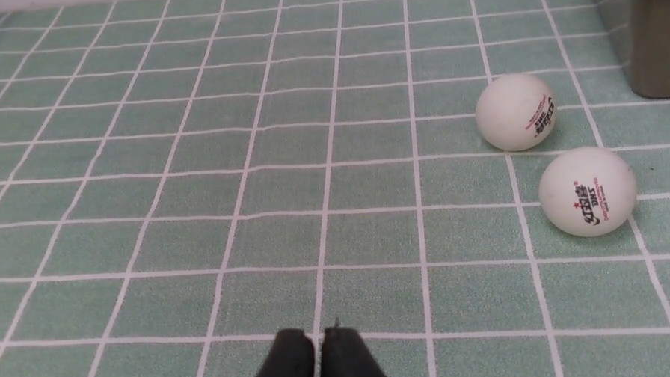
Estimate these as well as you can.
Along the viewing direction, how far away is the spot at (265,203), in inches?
15.6 in
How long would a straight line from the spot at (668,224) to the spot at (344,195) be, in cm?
16.8 cm
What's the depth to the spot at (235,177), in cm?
41.9 cm
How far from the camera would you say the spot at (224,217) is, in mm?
391 mm
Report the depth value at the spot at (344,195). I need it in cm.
39.3 cm
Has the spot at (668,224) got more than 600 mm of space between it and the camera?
No
